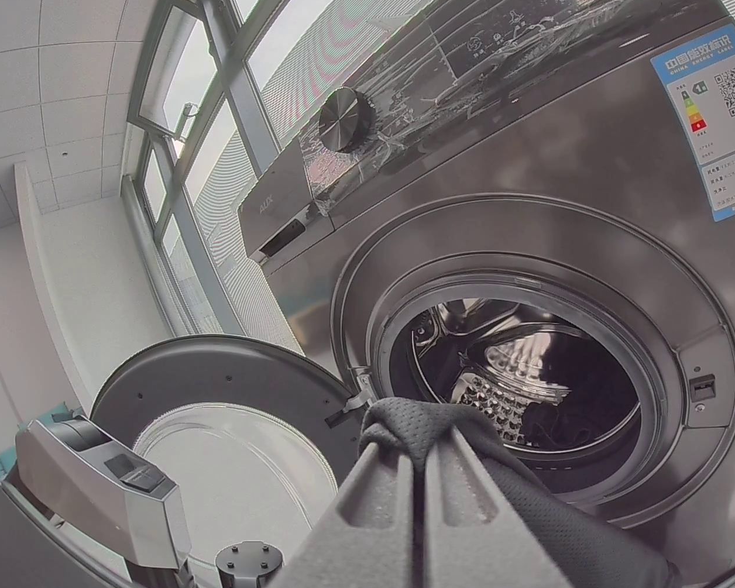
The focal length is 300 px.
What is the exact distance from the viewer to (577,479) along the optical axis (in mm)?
290

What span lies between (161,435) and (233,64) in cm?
186.5

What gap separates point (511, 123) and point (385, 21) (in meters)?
1.160

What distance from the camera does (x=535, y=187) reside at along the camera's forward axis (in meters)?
0.180

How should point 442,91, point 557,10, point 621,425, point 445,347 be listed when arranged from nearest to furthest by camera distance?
point 557,10 < point 442,91 < point 621,425 < point 445,347

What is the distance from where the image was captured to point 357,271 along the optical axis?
1.103ft

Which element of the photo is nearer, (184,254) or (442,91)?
(442,91)

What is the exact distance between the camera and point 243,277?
2246 millimetres

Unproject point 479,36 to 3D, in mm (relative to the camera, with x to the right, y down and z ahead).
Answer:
(71, -171, 150)

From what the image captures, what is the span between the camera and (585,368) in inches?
18.79

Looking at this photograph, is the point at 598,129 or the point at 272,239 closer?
the point at 598,129

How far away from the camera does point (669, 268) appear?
0.143 meters

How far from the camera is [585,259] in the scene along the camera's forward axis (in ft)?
0.600

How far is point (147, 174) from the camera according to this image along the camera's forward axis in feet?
9.956

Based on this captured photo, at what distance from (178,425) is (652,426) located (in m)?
0.519

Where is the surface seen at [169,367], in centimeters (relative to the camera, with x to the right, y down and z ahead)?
(-25.2, 9.9, 35.9)

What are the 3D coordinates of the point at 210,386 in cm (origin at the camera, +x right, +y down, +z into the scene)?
(-19.9, 12.0, 37.0)

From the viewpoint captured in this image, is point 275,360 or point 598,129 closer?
point 598,129

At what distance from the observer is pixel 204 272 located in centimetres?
257.0

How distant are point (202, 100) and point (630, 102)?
96.13 inches

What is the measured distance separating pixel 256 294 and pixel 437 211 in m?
2.127

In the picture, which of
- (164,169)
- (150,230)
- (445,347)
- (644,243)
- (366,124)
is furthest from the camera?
(150,230)

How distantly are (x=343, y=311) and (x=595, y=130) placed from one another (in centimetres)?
32.5
